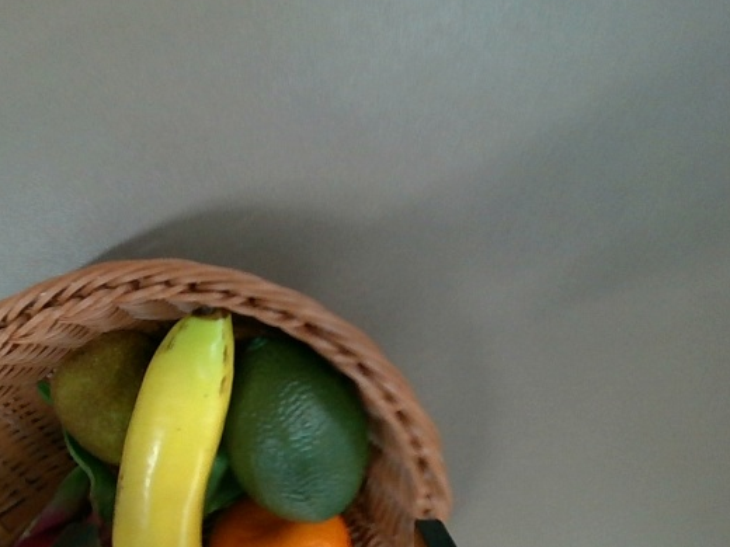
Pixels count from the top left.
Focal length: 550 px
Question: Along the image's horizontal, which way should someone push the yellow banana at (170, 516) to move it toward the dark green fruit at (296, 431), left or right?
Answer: Right

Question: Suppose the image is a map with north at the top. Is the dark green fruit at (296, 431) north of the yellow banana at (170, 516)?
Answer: Yes

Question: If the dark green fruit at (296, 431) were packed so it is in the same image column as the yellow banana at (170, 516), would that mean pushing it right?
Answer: No

